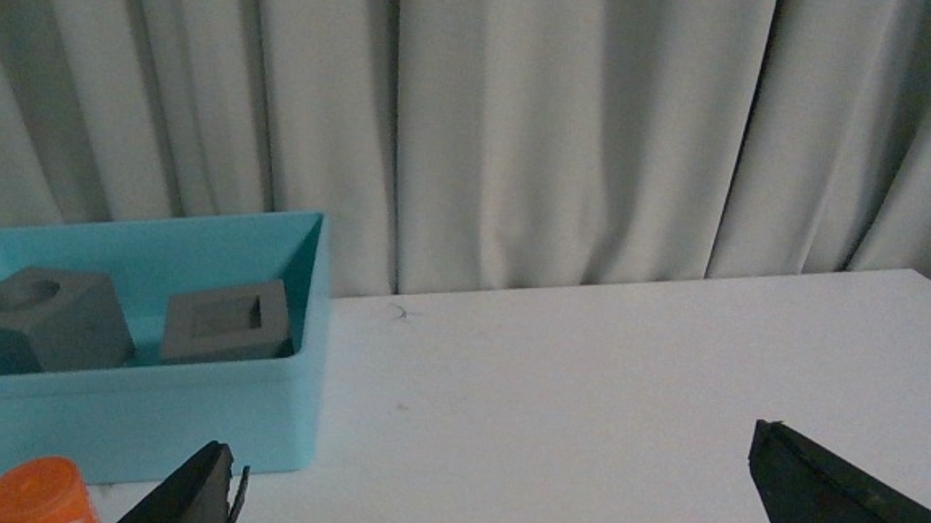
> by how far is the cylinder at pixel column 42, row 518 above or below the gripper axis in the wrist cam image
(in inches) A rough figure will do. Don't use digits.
down: seven inches
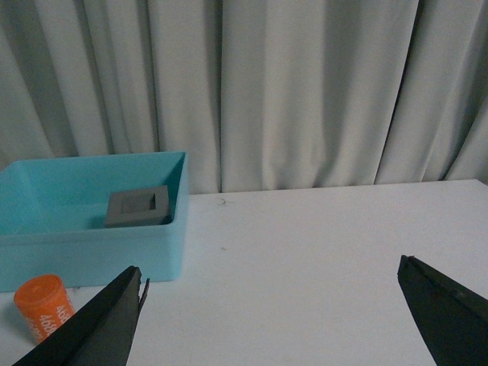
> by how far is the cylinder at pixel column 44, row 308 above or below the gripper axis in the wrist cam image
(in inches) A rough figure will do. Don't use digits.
down: eight inches
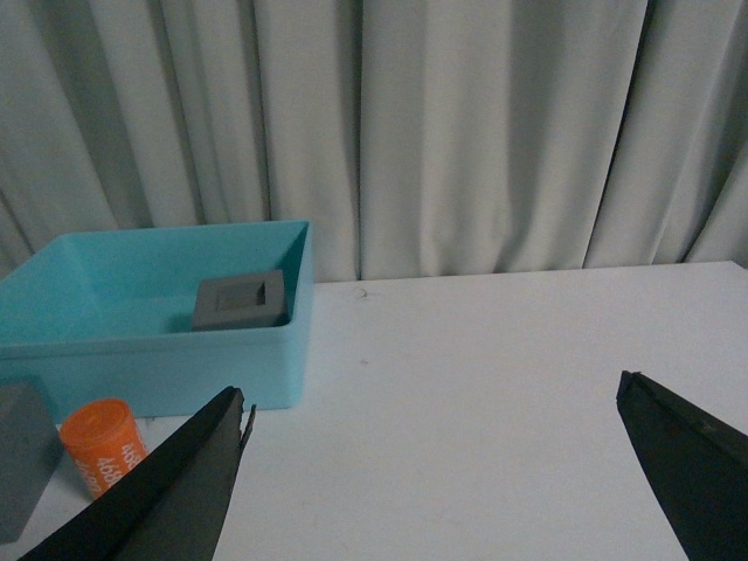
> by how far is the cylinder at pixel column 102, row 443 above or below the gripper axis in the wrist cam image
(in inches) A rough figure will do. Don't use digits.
down: seven inches
